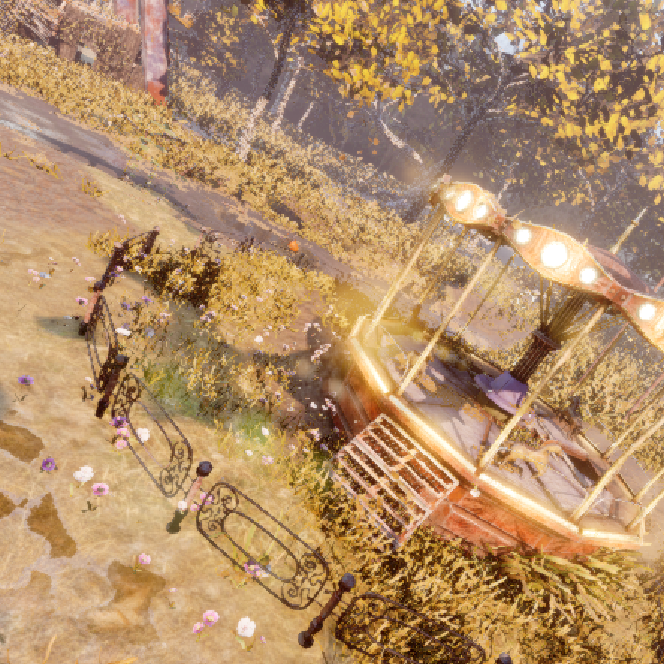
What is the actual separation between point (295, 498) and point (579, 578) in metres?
5.83

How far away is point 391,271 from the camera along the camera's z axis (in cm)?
2882

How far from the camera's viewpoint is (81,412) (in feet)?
21.9

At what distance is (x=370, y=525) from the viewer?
7725 millimetres

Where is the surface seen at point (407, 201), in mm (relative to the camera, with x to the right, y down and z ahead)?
(11966, -19842, 73731)

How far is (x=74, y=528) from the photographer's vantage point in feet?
17.1

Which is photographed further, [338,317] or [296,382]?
[338,317]

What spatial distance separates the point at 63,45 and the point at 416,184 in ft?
168

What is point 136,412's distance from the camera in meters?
7.20

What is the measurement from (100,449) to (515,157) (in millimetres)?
56542

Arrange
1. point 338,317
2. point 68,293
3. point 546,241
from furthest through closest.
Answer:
point 338,317
point 68,293
point 546,241

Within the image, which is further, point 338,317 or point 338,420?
point 338,317

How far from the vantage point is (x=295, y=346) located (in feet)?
40.4

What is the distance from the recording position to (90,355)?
758cm

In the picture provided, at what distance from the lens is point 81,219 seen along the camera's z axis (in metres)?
12.2

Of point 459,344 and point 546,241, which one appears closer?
point 546,241

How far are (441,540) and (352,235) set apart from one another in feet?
78.1

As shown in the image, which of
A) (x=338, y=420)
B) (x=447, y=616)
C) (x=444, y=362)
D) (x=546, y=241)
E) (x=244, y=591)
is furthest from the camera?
(x=444, y=362)

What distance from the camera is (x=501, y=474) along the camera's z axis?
812 centimetres

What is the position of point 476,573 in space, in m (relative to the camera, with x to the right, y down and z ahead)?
(2.59, 4.32, 8.06)

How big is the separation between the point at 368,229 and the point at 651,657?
83.7ft

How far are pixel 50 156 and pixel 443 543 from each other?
15.1 meters

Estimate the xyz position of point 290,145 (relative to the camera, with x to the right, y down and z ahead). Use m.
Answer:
(-5.19, -25.43, 68.61)
